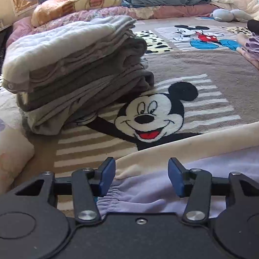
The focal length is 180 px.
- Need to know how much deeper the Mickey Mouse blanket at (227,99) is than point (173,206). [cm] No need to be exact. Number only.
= 13
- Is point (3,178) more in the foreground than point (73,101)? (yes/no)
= Yes
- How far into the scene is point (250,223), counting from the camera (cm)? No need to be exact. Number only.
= 5
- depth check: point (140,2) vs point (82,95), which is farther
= point (140,2)
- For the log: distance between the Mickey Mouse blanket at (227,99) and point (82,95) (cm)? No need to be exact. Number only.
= 25
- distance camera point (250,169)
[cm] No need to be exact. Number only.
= 18
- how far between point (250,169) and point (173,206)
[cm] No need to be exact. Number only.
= 11
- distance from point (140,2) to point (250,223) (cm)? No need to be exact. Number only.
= 113
